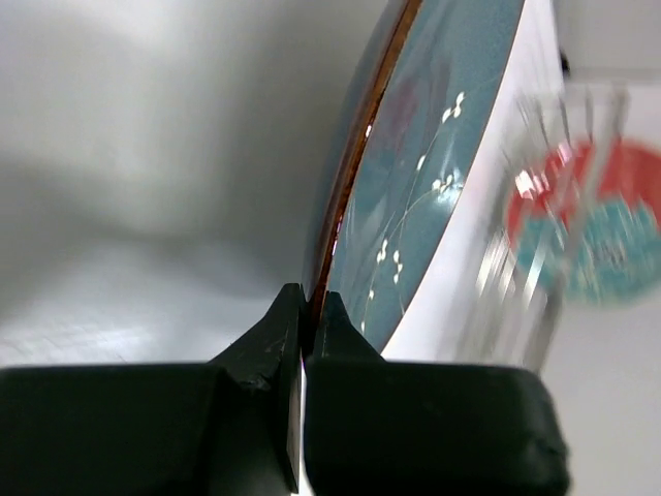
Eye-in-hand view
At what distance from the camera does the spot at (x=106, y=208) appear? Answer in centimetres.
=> approx. 13cm
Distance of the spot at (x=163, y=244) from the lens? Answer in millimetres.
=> approx. 149mm
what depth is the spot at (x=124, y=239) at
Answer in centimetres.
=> approx. 14cm
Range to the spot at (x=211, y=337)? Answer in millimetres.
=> approx. 182mm
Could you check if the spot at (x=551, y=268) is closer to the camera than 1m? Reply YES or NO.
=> YES
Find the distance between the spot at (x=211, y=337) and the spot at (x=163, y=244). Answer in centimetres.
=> approx. 5cm
